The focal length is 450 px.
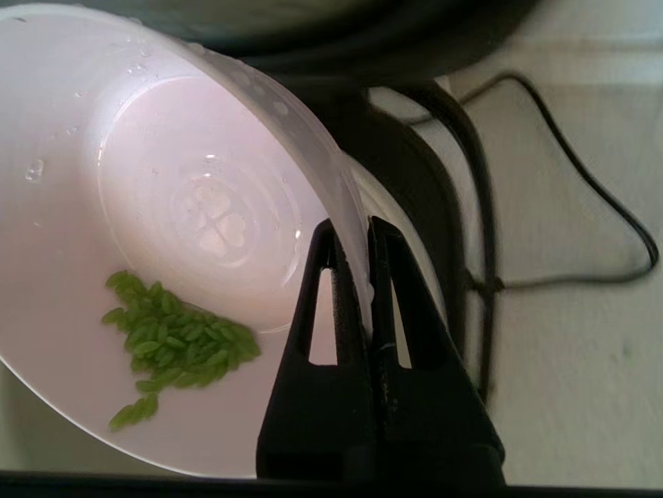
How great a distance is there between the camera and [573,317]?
0.360 m

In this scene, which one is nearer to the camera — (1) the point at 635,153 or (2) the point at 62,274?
(2) the point at 62,274

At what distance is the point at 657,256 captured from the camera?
36.0 centimetres

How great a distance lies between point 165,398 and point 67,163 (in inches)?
4.22

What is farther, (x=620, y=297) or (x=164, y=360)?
(x=620, y=297)

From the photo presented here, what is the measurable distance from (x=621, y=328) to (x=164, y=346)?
34.0 centimetres

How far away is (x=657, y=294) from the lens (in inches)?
13.96

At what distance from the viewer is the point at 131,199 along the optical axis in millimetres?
189

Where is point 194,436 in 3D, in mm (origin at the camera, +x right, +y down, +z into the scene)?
(-56, 76, 178)

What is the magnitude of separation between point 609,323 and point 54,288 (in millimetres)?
380

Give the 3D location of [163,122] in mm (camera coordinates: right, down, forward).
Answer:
(-65, -49, 169)

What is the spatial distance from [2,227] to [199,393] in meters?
0.104

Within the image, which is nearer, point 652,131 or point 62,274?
point 62,274

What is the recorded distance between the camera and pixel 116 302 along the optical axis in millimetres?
202

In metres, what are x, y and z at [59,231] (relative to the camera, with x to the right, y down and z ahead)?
(-0.117, -0.008, 0.186)

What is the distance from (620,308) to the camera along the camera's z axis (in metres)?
0.356

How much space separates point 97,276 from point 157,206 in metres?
0.045

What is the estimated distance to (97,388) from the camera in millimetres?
183

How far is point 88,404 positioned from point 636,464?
1.221 ft

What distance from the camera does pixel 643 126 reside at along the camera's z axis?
15.03 inches

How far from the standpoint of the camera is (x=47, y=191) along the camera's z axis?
179 mm
